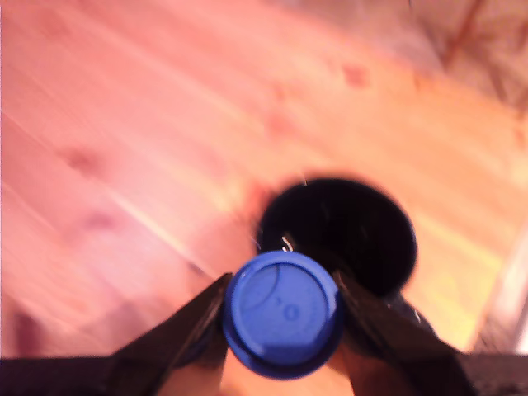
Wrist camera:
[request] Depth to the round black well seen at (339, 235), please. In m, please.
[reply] Approx. 0.243 meters.
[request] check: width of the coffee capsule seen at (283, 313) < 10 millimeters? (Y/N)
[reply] N.
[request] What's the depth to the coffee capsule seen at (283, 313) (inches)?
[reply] Approx. 4.2 inches.
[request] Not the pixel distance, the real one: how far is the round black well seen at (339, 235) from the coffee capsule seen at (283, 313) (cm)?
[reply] Approx. 14.3 centimeters.
